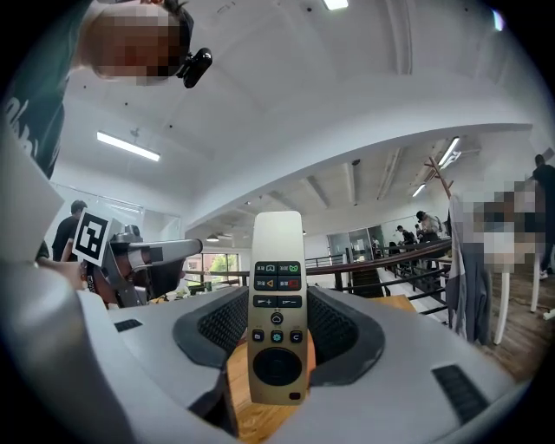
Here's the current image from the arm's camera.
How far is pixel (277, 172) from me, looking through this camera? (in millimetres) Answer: Pixel (277, 172) sits about 1745 mm away.
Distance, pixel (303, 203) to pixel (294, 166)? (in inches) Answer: Somewhere around 164.1 in.
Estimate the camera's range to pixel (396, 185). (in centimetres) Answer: It's about 401.5 cm away.
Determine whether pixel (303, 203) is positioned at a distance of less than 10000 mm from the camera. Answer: Yes.
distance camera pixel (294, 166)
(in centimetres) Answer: Maybe 161.1 cm.
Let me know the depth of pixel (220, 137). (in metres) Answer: Depth: 2.411 m.
